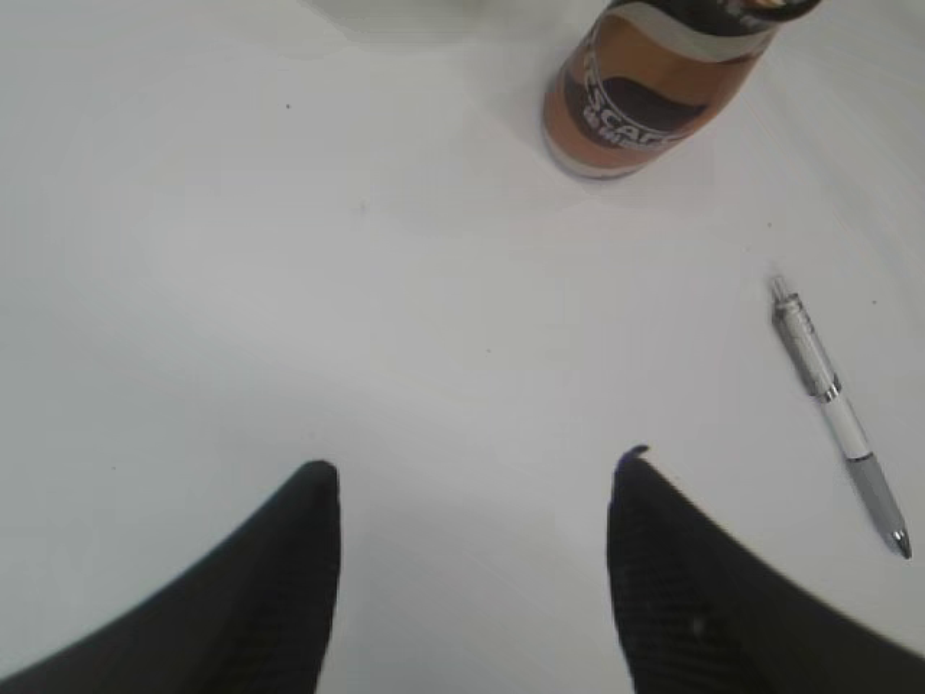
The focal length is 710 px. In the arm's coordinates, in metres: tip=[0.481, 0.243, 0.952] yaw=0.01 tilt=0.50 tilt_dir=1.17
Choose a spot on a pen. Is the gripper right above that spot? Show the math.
Pen: at (791, 318)
Going straight down, the gripper lands at: (374, 434)
Gap right in the picture: about 0.196 m
Gap up in the picture: about 0.054 m
Picture right, in the arm's axes = (cos(yaw), sin(yaw)) = (cos(0.01), sin(0.01)) = (1.000, 0.010)
Picture up, in the arm's axes = (-sin(yaw), cos(yaw)) = (-0.010, 1.000)
Move = gap right * picture right + gap up * picture up = 0.196 * (1.000, 0.010) + 0.054 * (-0.010, 1.000) = (0.195, 0.056) m
New position = tip + move = (0.481, 0.243) + (0.195, 0.056) = (0.676, 0.299) m
Distance to move = sqrt(0.195^2 + 0.056^2) = 0.203 m
Lined up (within 0.02 m)? 0.203 >= 0.02, so no
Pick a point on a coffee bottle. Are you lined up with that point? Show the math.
Coffee bottle: at (656, 65)
Going straight down, the gripper lands at: (374, 434)
Gap right in the picture: about 0.083 m
Gap up in the picture: about 0.128 m
Picture right, in the arm's axes = (cos(yaw), sin(yaw)) = (cos(0.01), sin(0.01)) = (1.000, 0.010)
Picture up, in the arm's axes = (-sin(yaw), cos(yaw)) = (-0.010, 1.000)
Move = gap right * picture right + gap up * picture up = 0.083 * (1.000, 0.010) + 0.128 * (-0.010, 1.000) = (0.082, 0.129) m
New position = tip + move = (0.481, 0.243) + (0.082, 0.129) = (0.563, 0.372) m
Distance to move = sqrt(0.082^2 + 0.129^2) = 0.153 m
Lined up (within 0.02 m)? 0.153 >= 0.02, so no
